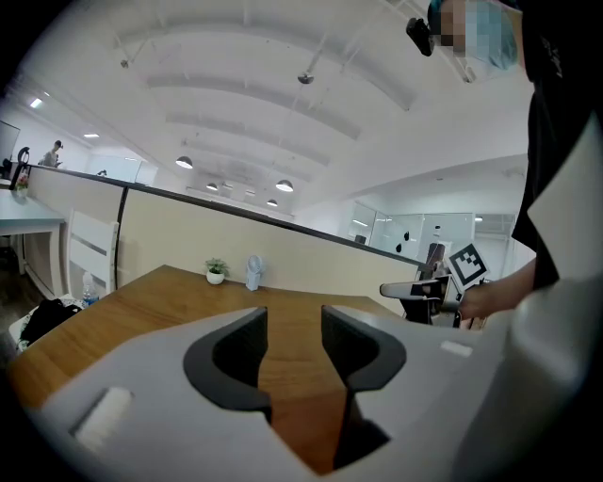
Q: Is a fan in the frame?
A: Yes.
